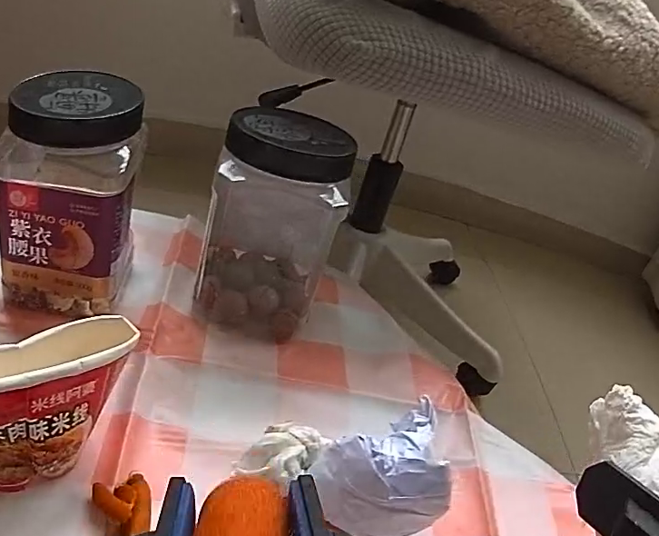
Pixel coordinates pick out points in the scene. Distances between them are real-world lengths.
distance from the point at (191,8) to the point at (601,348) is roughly 45.1 in
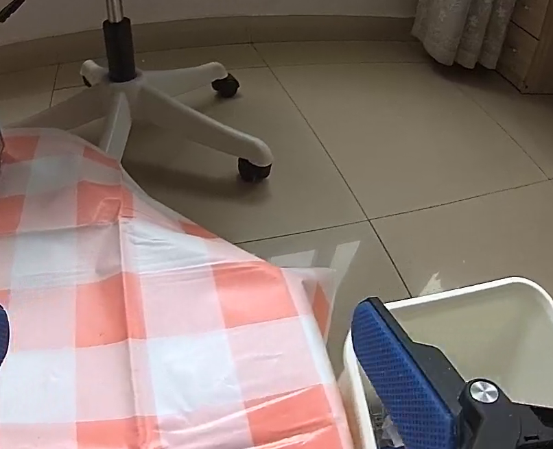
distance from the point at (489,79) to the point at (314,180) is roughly 36.5 in
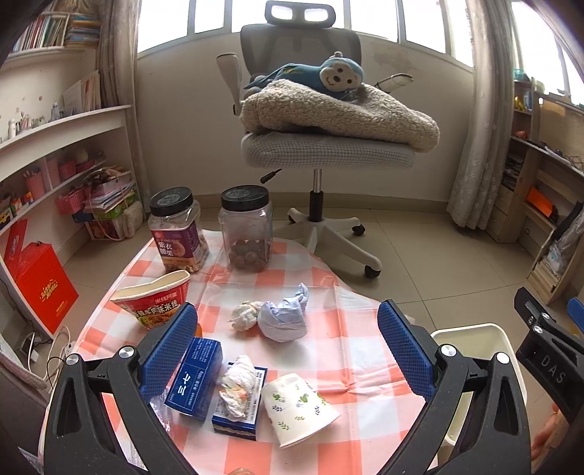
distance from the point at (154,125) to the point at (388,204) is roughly 60.2 in
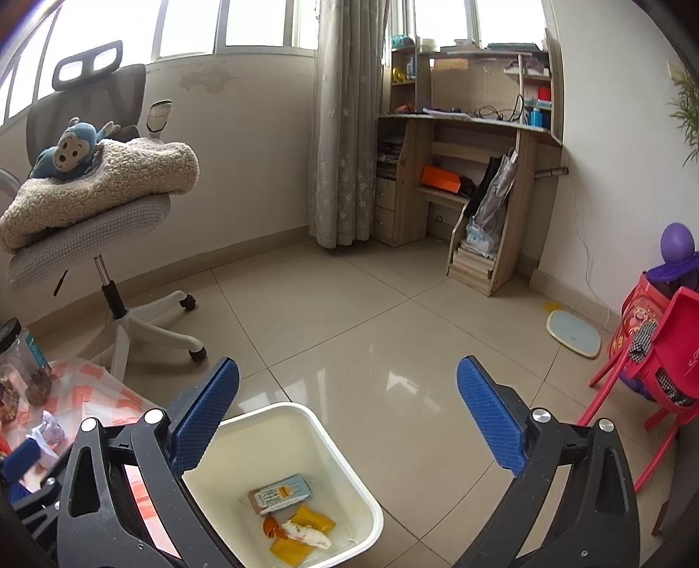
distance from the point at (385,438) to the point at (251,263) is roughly 40.8 in
